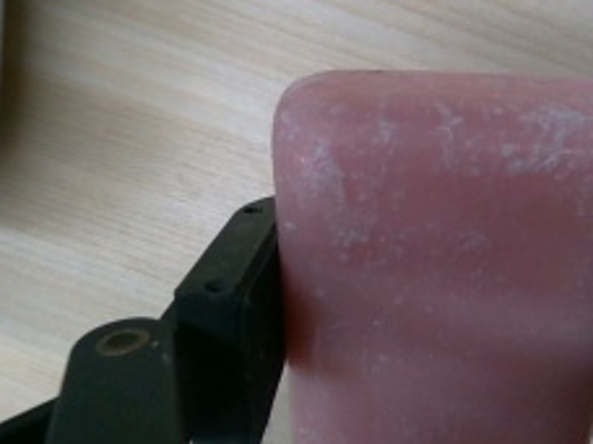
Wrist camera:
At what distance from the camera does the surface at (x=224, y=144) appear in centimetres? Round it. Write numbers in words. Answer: Fourteen centimetres
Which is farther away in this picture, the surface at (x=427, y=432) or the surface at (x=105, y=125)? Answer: The surface at (x=105, y=125)
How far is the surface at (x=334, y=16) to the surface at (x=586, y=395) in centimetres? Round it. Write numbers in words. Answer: Nine centimetres
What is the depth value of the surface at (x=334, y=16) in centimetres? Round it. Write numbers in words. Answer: Thirteen centimetres
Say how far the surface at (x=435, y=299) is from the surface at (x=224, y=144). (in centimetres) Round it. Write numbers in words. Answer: Eight centimetres
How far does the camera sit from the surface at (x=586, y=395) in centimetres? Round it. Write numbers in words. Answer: Seven centimetres
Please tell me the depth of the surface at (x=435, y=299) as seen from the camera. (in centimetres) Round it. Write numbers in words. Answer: Seven centimetres
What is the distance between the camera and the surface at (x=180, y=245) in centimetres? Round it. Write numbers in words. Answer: Sixteen centimetres
